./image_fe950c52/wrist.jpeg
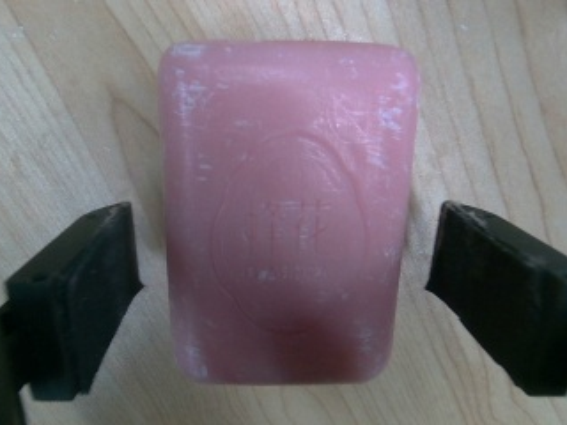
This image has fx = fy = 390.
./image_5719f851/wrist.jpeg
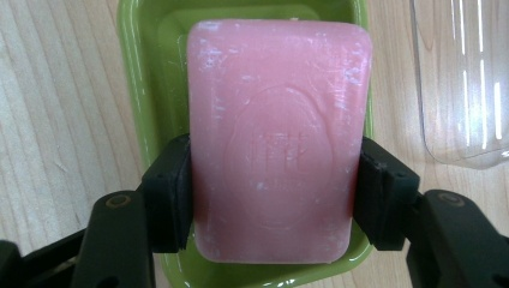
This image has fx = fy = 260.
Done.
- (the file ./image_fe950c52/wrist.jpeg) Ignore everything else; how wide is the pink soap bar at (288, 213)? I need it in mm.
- 45 mm
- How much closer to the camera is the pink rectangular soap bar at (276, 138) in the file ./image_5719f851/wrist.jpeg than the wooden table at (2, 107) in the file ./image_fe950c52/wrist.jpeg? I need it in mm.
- 30 mm
